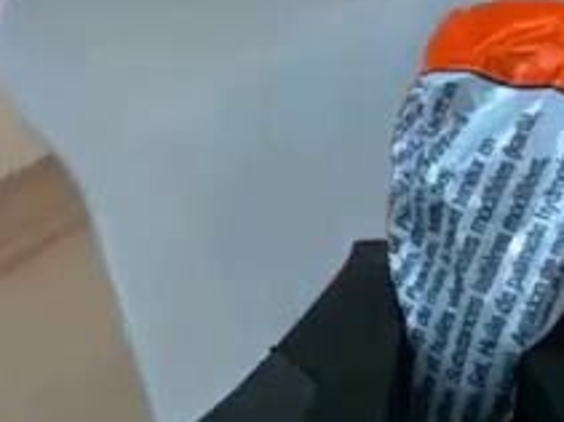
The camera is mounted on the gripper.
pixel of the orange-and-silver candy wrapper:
<543, 185>
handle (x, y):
not visible
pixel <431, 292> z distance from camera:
81 millimetres
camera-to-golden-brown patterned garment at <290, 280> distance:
no golden-brown patterned garment in this image
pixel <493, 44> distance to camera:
85 millimetres
